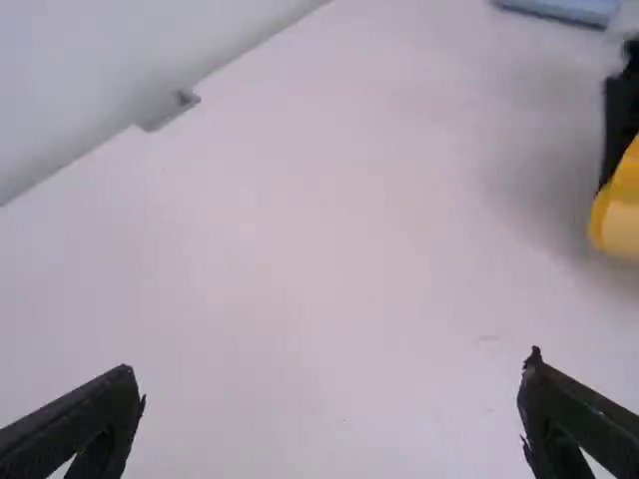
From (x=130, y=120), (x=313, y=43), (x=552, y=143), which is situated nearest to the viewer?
(x=552, y=143)

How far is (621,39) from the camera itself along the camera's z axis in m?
0.390

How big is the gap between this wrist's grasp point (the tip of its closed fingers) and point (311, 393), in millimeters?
137

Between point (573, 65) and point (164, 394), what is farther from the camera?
point (573, 65)

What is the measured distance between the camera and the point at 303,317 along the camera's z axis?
249mm

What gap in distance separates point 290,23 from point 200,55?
0.140 meters

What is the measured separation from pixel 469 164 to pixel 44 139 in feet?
1.263

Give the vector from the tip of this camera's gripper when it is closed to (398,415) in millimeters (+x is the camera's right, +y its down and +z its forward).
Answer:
(38, 59, 115)

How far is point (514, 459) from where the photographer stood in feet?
0.631

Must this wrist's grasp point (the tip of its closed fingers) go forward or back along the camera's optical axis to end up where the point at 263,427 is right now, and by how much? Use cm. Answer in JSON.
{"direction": "forward", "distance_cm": 11.8}

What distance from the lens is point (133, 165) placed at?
1.170 feet

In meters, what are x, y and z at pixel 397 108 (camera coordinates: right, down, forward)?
(0.065, -0.126, 0.362)

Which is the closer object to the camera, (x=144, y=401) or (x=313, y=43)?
(x=144, y=401)

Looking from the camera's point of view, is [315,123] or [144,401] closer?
[144,401]

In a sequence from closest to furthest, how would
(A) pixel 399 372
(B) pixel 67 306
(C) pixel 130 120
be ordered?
(A) pixel 399 372, (B) pixel 67 306, (C) pixel 130 120

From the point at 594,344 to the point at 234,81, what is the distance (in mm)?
399

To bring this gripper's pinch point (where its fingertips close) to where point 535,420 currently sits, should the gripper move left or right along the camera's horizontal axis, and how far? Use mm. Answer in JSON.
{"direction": "right", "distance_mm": 47}

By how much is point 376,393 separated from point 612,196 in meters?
0.165

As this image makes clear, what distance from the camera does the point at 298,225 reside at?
29.4 centimetres

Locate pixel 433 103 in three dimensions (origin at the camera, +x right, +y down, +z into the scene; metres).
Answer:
(0.098, -0.131, 0.362)

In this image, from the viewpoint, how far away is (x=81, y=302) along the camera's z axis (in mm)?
273

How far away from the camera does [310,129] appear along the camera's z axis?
1.176 feet

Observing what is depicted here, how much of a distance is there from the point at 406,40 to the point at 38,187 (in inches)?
15.82

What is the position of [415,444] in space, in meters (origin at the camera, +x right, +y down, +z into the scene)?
(0.045, 0.104, 0.201)

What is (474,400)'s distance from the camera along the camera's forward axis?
21.0cm

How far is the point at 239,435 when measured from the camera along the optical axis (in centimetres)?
21.2

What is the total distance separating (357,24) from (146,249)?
1.188ft
